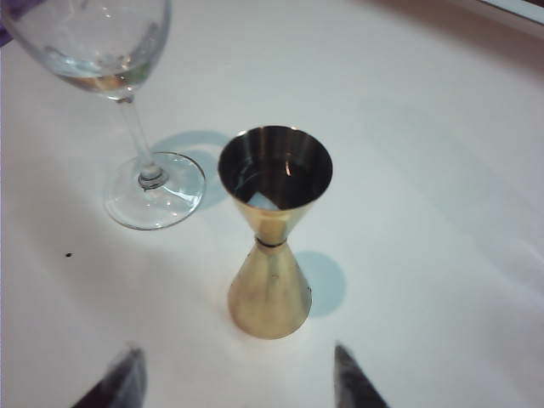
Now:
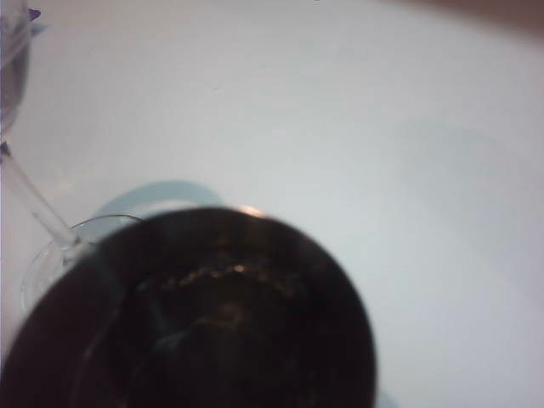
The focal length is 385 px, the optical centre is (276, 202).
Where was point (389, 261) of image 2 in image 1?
[355, 185]
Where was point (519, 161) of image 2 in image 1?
[440, 127]
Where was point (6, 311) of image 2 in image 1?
[95, 211]
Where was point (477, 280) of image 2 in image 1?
[407, 196]
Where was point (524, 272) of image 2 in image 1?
[435, 192]
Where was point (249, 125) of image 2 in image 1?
[255, 93]
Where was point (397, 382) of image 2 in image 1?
[357, 248]
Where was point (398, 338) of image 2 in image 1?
[359, 226]
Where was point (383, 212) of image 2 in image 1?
[351, 155]
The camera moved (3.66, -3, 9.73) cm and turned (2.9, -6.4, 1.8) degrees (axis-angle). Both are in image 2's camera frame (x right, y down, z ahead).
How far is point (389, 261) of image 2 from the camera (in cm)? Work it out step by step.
Match in image 1: (355, 185)
Lens distortion: small
Corrected for the turn = (355, 185) rotated by (-2.9, 6.4, -1.8) degrees = (401, 201)
Shift in y = 201 - 261 = -60 px
Pixels from centre = 201 - 202 = -1 px
Depth = (focal length * move down - pixels from centre * move ahead) / shift = (385 * (-3) - (-1) * 9.73) / (-60) = (-1155 - (-9.73)) / (-60) = -1145.27 / (-60) = 19.1 cm
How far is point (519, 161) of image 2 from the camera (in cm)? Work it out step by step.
Match in image 1: (440, 127)
Lens distortion: small
Corrected for the turn = (440, 127) rotated by (-2.9, 6.4, -1.8) degrees = (489, 137)
Shift in x = 489 - 519 = -30 px
Pixels from centre = 489 - 276 = 213 px
Depth = (focal length * move right - pixels from centre * move ahead) / shift = (385 * 3.66 - 213 * 9.73) / (-30) = (1409.1 - 2072.49) / (-30) = -663.39 / (-30) = 22.1 cm
